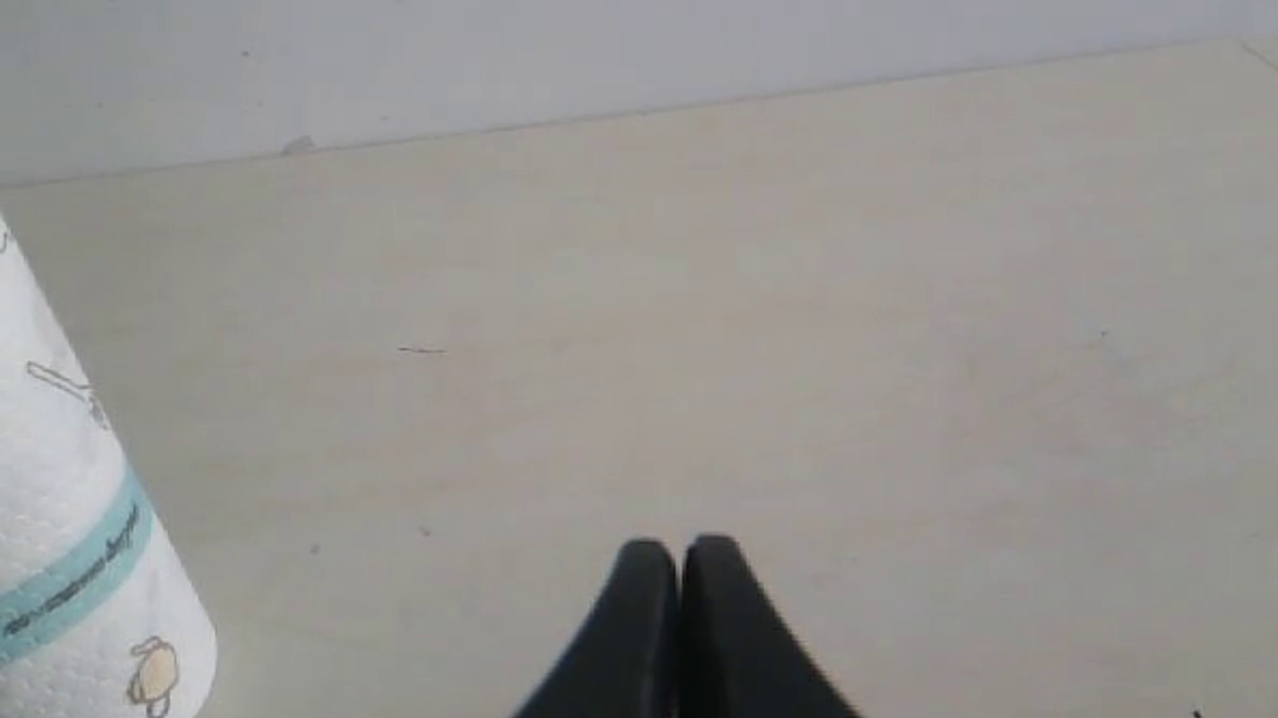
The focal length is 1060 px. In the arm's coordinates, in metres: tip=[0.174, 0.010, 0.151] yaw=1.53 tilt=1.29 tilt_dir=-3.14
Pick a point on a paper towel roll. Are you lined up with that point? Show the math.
Paper towel roll: pixel (108, 635)
Going straight down, the gripper lands: below the picture
Gap right in the picture: about -0.175 m
Gap up in the picture: about 0.110 m
Picture right, in the arm's axes = (cos(yaw), sin(yaw)) = (cos(1.53), sin(1.53)) = (0.041, 0.999)
Picture up, in the arm's axes = (-sin(yaw), cos(yaw)) = (-0.999, 0.041)
Move = gap right * picture right + gap up * picture up = -0.175 * (0.041, 0.999) + 0.110 * (-0.999, 0.041) = (-0.117, -0.170) m
Target = tip + move = (0.174, 0.010) + (-0.117, -0.170) = (0.057, -0.160) m
Length of the move = sqrt((-0.117)^2 + (-0.170)^2) = 0.206 m
Lined up (within 0.02 m)? 0.206 >= 0.02, so no
